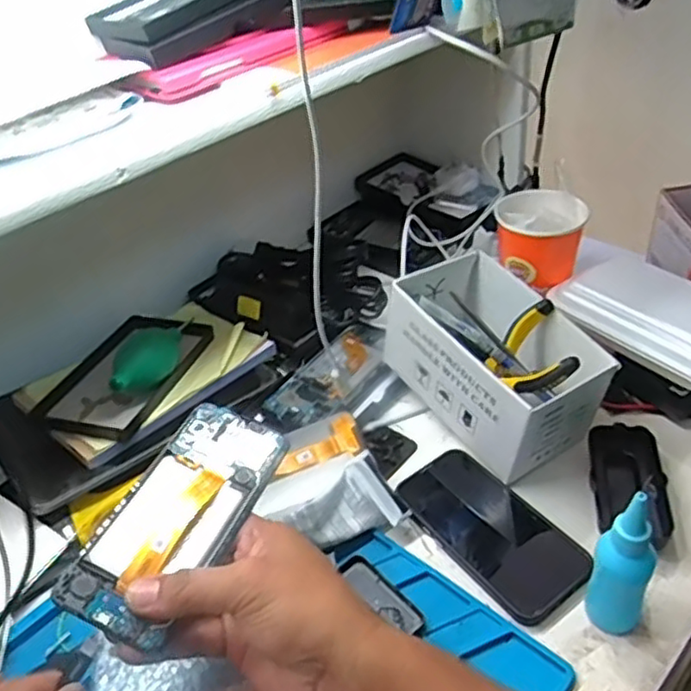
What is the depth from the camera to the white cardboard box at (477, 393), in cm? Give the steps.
Edge pixels: (393, 282), (582, 440)
True span across the view ≈ 21.6 cm
Span in the image = √((582 − 393)² + (440 − 282)²) = 246 px
Focal length ≈ 670 px
Distance = focal length × true span ÷ span in the image = 670 × 21.6 ÷ 246 = 58.8 cm
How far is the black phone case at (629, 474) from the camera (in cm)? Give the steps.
Edge pixels: (637, 426), (657, 550)
True span across the view ≈ 9.8 cm
Span in the image = √((657 − 637)² + (550 − 426)²) = 126 px
Distance = focal length × true span ÷ span in the image = 670 × 9.8 ÷ 126 = 52.1 cm
